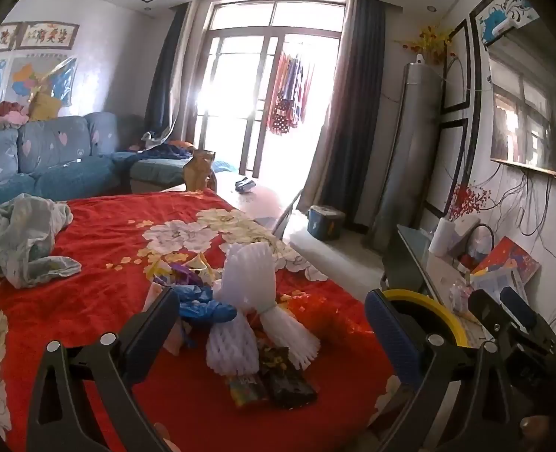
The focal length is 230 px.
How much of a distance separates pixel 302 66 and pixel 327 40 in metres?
0.559

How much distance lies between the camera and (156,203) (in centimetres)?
60.6

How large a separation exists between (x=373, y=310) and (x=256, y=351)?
138 millimetres

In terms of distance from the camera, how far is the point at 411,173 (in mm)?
1671

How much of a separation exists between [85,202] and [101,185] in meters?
1.414

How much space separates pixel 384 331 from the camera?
0.272 ft

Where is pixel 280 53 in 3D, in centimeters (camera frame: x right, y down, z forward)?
(3.8, -202.3, 212.6)

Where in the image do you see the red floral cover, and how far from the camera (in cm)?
(101, 244), 34.9 cm

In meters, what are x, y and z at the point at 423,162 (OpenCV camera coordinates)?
(1.276, -0.553, 1.644)

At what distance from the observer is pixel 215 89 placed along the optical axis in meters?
2.439

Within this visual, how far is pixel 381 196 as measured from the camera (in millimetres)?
1973

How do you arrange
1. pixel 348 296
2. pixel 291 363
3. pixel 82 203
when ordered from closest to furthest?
1. pixel 291 363
2. pixel 348 296
3. pixel 82 203

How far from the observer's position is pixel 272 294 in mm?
235

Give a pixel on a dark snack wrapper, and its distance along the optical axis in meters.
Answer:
(286, 377), 0.195 meters

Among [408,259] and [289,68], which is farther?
[289,68]

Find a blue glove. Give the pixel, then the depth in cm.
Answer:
[204,307], 19.3 cm

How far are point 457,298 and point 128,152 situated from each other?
9.635 ft

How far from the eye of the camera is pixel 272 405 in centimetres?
17.2

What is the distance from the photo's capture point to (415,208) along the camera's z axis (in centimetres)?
178.8

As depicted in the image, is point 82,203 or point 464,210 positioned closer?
point 82,203
